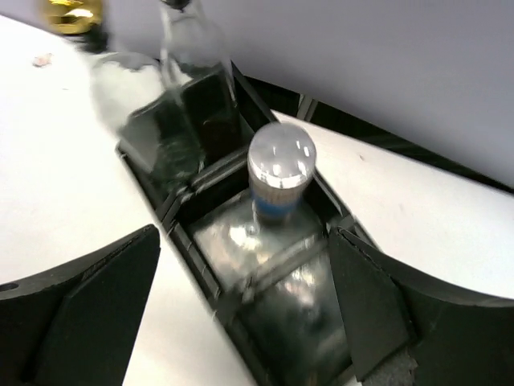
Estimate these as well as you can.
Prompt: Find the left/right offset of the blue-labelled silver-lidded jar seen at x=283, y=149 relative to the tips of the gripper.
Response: Right by 27 millimetres

